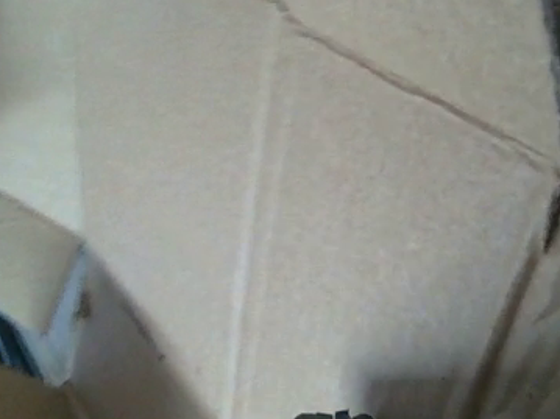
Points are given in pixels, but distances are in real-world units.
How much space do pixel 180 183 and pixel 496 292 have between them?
0.092 m

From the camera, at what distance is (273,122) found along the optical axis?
0.351 feet

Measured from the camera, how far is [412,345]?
0.085 m

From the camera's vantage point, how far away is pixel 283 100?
0.103 m

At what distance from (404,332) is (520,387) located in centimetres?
1.9

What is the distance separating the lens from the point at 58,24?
20.7 cm

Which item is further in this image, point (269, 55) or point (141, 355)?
point (141, 355)

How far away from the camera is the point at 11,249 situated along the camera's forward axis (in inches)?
9.65

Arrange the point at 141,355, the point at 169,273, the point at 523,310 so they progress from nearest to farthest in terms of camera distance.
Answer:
the point at 523,310, the point at 169,273, the point at 141,355

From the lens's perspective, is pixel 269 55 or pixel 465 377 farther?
pixel 269 55

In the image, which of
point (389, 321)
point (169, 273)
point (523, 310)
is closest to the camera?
point (523, 310)

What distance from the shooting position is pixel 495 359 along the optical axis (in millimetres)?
73

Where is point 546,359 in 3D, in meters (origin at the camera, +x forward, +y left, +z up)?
(0.067, -0.030, -0.017)

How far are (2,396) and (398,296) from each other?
0.596 ft

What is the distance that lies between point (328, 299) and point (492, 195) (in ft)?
0.130

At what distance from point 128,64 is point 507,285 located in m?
0.124

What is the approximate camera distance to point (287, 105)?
10.2cm

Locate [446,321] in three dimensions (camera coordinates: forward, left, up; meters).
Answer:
(0.078, -0.022, -0.015)

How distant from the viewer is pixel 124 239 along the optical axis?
18.9cm

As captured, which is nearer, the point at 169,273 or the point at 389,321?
the point at 389,321

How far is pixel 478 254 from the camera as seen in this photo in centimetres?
7.2

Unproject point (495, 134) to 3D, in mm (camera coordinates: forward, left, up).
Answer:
(68, -24, 8)
